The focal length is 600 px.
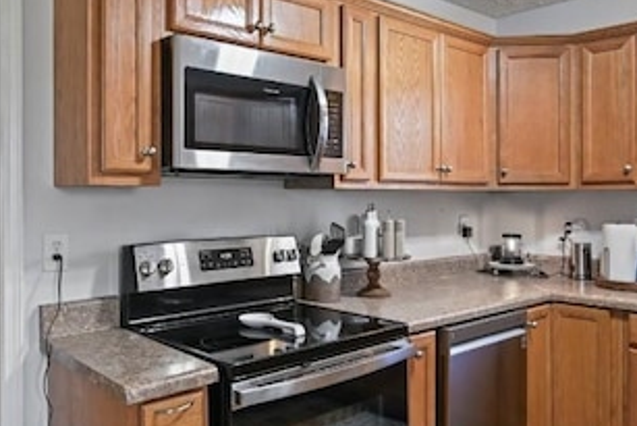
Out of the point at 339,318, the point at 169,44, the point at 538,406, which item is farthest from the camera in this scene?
the point at 538,406

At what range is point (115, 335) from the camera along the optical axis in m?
2.05

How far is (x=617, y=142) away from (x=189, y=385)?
104 inches

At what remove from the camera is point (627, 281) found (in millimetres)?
3162

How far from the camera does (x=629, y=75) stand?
126 inches

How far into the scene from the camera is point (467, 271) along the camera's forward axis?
3756mm

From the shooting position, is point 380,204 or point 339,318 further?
point 380,204

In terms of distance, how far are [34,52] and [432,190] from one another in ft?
6.87

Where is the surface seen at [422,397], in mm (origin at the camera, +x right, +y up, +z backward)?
(390, -704, -2349)

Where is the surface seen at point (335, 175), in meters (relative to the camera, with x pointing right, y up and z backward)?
(0.06, 0.16, -2.55)

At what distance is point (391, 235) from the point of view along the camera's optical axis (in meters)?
2.99

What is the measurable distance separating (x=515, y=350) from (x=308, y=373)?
1.28 meters

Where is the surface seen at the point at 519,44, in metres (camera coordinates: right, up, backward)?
(1.12, 0.94, -3.43)

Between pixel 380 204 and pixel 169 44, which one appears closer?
pixel 169 44

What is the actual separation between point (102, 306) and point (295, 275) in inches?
33.2

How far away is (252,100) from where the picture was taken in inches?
85.3

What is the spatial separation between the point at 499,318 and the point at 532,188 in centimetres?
110

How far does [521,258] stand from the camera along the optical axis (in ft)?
12.0

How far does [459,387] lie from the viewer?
2444 millimetres

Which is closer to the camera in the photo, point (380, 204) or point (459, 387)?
point (459, 387)

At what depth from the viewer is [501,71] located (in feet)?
11.3

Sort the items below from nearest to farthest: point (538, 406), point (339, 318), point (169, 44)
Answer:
point (169, 44) < point (339, 318) < point (538, 406)

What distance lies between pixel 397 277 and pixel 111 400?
197 cm
